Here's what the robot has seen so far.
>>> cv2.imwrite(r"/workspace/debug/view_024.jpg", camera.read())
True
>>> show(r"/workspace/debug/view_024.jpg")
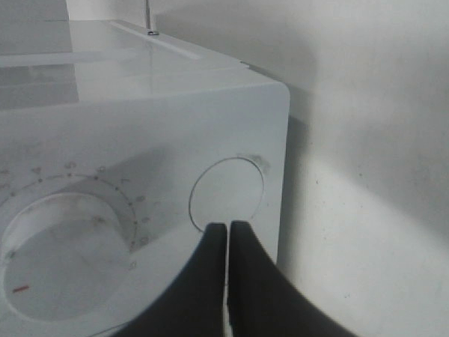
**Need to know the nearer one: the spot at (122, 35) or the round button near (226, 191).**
The round button near (226, 191).

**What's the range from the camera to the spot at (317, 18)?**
0.156 m.

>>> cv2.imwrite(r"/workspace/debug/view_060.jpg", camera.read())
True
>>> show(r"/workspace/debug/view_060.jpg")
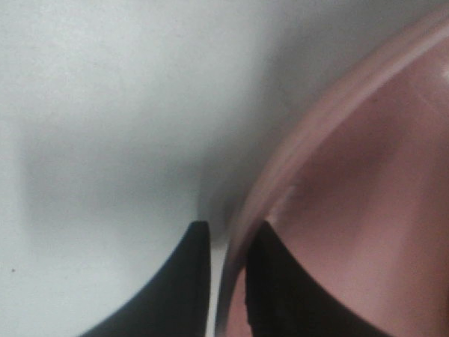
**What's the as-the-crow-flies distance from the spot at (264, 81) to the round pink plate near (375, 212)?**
0.062 m.

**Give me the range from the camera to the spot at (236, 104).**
0.110 m.

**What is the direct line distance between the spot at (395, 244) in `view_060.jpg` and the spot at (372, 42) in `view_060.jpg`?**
0.073 m.

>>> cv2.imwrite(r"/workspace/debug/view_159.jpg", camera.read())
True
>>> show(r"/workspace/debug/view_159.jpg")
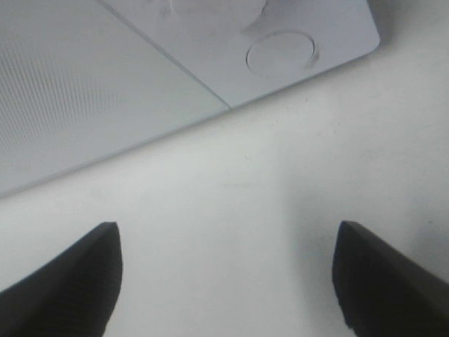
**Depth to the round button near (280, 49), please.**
0.181 m.

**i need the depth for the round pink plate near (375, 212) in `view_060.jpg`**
0.131 m.

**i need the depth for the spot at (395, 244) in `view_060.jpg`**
0.138 m.

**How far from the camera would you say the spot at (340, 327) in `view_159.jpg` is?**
0.181 m.

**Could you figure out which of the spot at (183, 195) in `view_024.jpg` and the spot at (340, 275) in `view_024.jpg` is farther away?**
The spot at (340, 275) in `view_024.jpg`.

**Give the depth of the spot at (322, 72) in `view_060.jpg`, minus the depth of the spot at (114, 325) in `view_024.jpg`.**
-0.044 m.

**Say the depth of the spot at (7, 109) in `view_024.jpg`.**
0.107 m.

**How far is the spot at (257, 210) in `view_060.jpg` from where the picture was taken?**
0.124 m.

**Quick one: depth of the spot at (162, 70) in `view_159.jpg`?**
0.185 m.

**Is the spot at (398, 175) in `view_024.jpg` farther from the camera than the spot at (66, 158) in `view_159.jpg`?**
No.

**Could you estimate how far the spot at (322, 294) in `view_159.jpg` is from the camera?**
0.190 m.

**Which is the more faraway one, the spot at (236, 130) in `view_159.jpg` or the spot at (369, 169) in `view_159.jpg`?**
The spot at (236, 130) in `view_159.jpg`.

